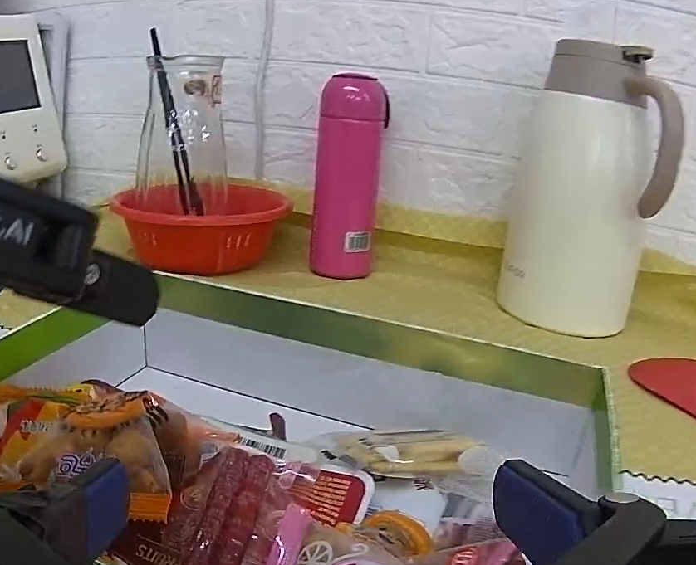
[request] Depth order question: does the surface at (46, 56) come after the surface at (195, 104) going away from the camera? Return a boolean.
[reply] true
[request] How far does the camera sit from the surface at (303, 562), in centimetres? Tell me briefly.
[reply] Close to 18.1 centimeters.
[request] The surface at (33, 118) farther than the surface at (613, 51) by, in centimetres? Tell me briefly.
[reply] Close to 22.6 centimeters.
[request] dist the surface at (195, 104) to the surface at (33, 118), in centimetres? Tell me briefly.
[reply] Looks like 28.9 centimeters.
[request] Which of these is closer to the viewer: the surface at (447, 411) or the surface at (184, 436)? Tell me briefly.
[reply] The surface at (184, 436), I think.
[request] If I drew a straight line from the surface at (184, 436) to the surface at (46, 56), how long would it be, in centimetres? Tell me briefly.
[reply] 70.5 centimeters
